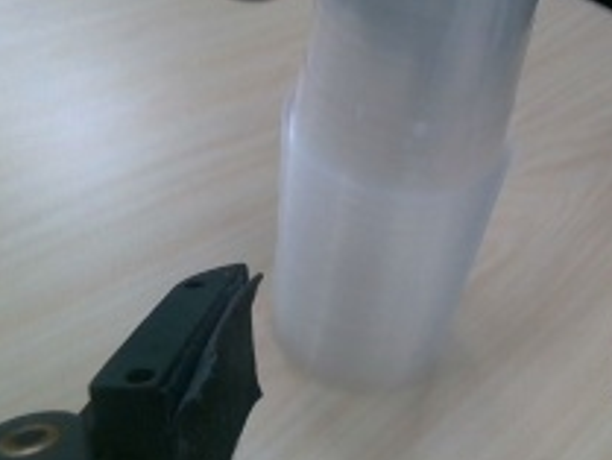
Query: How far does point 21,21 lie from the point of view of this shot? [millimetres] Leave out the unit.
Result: 405
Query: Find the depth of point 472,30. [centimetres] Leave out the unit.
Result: 15
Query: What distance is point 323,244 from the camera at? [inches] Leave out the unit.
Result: 8
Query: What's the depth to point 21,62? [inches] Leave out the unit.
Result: 15
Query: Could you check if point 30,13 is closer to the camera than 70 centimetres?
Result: Yes
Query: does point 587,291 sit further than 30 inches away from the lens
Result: No
